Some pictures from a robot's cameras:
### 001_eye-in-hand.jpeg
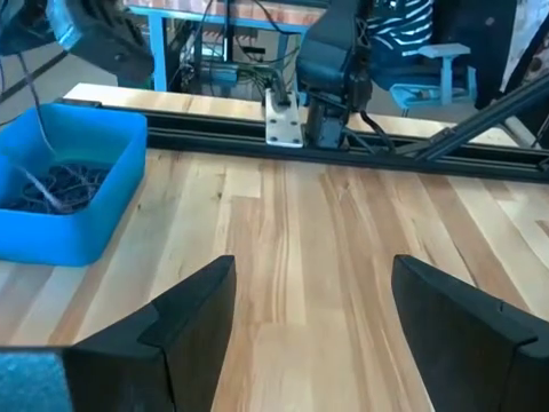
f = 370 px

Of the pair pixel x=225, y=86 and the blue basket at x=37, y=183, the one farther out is pixel x=225, y=86.
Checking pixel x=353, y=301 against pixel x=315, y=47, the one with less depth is pixel x=353, y=301.
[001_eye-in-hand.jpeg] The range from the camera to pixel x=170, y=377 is 2.4 in.
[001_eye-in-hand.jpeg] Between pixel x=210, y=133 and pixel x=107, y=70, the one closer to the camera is pixel x=107, y=70.
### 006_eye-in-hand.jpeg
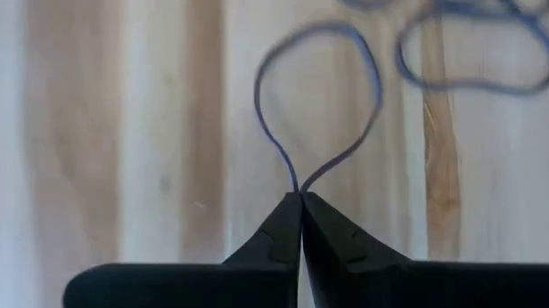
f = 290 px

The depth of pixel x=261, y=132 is 4.9 in.
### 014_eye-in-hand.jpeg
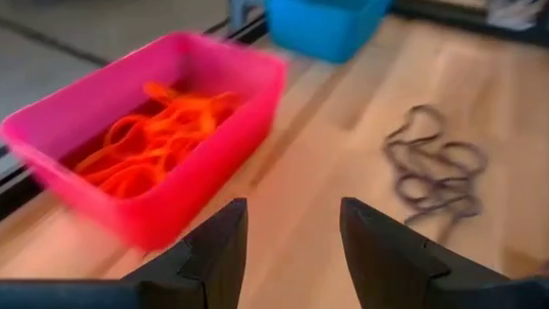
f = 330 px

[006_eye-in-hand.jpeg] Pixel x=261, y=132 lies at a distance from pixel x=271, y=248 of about 2.7 in.
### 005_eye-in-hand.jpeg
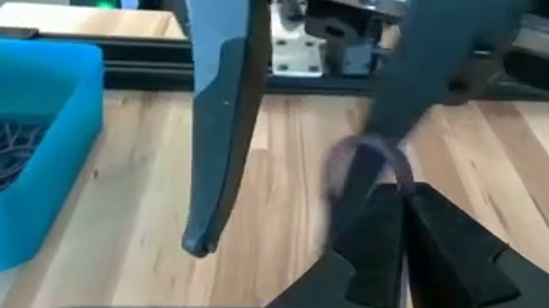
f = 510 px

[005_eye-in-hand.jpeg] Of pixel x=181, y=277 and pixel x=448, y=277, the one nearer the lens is pixel x=448, y=277.
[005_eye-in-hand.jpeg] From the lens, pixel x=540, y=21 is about 5.0 in away.
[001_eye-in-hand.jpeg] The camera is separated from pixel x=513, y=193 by 20.0 in.
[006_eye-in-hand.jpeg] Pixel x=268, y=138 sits 4.9 in from the camera.
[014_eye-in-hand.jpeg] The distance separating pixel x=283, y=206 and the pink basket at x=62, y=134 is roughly 7.0 in.
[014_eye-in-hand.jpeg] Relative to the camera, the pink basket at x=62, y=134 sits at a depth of 9.7 in.
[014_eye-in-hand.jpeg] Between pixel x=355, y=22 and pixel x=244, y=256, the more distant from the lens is pixel x=355, y=22.
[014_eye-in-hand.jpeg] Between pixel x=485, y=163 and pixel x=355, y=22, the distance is 7.9 in.
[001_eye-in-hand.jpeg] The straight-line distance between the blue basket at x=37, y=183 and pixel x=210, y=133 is 8.5 in.
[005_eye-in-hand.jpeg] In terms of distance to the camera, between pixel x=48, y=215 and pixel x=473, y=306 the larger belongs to pixel x=48, y=215.
